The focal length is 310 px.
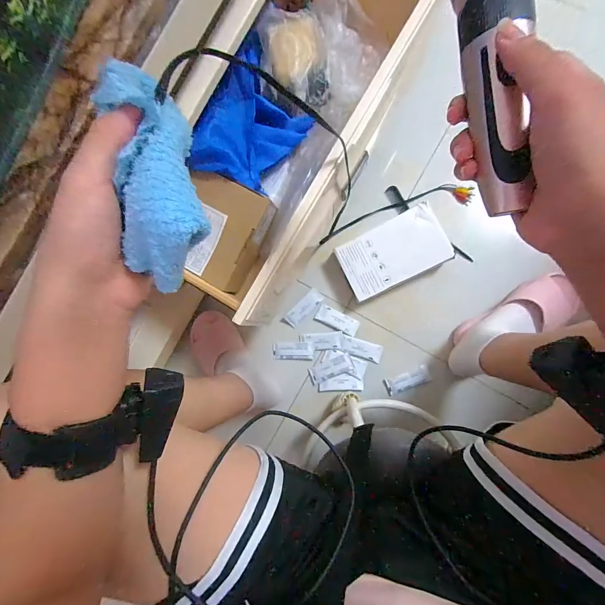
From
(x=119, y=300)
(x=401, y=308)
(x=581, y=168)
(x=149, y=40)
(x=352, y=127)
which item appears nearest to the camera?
(x=581, y=168)

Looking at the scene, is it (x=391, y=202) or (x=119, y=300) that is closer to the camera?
(x=119, y=300)

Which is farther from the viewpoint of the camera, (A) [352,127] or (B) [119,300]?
(A) [352,127]

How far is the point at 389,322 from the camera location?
2.161 feet

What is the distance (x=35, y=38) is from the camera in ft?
0.887

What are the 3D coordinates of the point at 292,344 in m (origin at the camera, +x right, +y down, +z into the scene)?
(-0.022, 0.092, 0.667)

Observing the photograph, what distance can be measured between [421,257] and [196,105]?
45.9 cm

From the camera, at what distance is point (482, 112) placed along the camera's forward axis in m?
0.186

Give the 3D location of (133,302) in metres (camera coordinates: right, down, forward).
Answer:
(-0.112, 0.000, 0.205)

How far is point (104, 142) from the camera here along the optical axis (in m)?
0.162

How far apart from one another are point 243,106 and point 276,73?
75 millimetres

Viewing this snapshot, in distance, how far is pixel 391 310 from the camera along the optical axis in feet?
2.162

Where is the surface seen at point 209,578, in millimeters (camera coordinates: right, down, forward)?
(-84, 248, 279)

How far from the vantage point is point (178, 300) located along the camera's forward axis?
643 mm

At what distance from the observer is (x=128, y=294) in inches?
7.87

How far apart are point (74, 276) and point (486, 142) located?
0.825ft

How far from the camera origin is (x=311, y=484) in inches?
15.58

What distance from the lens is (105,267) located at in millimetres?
180

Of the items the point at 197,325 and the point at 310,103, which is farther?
the point at 197,325

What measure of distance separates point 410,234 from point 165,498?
0.583 m

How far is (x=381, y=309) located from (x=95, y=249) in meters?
0.566

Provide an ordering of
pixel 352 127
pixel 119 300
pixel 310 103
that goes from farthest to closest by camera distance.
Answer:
pixel 310 103 > pixel 352 127 > pixel 119 300

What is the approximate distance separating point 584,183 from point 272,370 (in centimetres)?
58.7
